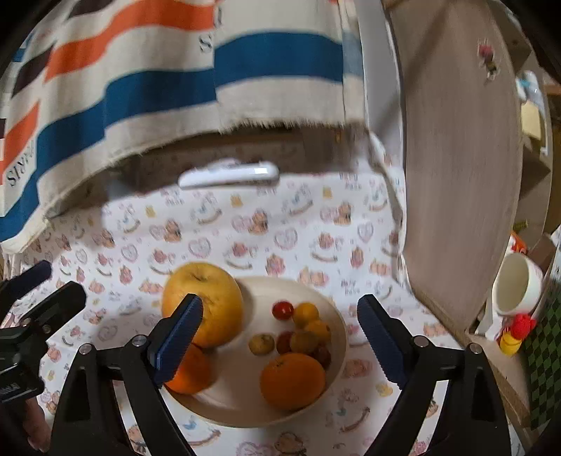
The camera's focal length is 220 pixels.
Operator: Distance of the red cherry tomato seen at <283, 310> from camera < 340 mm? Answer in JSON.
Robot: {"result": true}
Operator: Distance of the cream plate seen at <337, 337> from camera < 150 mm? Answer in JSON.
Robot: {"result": false}
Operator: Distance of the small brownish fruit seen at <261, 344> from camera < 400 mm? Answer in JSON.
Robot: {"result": true}
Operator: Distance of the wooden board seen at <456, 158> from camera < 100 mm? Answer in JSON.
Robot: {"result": false}
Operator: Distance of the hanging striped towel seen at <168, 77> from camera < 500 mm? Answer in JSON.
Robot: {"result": true}
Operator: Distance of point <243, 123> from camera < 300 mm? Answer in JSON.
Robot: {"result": true}
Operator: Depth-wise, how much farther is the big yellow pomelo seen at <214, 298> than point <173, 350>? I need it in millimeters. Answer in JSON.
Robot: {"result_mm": 102}
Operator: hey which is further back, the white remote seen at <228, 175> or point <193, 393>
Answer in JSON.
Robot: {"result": "white remote seen at <228, 175>"}
